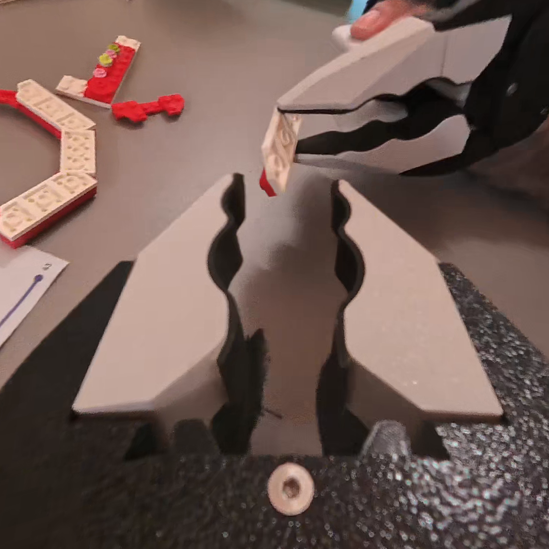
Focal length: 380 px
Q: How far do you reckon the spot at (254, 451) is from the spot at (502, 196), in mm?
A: 316 mm
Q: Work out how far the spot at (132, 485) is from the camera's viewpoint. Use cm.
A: 5.5 cm
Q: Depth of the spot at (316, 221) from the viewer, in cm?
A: 25.1 cm
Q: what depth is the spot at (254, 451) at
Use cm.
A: 17.5 cm
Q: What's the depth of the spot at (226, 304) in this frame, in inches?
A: 3.3 in
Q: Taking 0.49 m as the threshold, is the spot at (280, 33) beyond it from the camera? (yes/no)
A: no
